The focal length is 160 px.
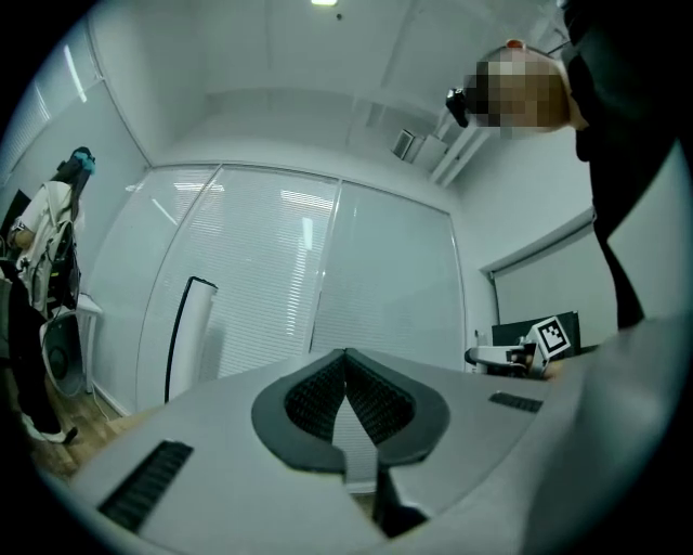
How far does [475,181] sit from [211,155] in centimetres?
274.7

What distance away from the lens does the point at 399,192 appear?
1.363 metres

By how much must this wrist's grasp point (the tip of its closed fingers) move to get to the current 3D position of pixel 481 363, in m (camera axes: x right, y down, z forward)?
(0.234, 0.106, 0.110)

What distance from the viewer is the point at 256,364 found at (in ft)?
2.491

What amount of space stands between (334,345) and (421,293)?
2.287ft

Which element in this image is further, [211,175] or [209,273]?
[211,175]

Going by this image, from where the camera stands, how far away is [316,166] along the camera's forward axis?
1277 mm

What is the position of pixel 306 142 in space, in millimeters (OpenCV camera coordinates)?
(-392, -1339, 1373)

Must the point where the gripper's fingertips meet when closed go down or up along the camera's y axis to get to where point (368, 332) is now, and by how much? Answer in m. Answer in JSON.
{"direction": "down", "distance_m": 0.293}

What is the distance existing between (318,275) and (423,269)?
30.60 inches

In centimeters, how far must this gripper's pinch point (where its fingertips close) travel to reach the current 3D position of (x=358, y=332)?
86.8

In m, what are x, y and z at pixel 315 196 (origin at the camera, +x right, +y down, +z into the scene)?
(-0.231, -0.599, 1.181)

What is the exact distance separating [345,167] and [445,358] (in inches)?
69.47

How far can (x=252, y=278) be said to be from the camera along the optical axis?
90.1 centimetres

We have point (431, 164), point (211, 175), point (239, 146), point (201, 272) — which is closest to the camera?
point (201, 272)

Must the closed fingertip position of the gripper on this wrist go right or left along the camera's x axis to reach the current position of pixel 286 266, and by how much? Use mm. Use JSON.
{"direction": "left", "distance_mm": 371}

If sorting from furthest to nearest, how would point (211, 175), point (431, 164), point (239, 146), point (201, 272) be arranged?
point (431, 164), point (239, 146), point (211, 175), point (201, 272)

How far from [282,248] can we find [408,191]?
1266 millimetres

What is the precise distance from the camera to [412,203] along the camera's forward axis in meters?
1.377

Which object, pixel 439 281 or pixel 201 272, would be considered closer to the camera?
pixel 201 272

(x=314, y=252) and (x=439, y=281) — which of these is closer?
(x=314, y=252)

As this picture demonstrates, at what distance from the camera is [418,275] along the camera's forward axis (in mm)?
1135

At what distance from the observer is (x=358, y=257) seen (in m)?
1.082

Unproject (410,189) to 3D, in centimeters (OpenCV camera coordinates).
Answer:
(64.0, -83.5, 143.4)

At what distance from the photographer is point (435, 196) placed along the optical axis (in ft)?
4.906

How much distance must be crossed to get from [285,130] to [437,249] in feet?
6.553

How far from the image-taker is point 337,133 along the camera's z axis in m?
1.527
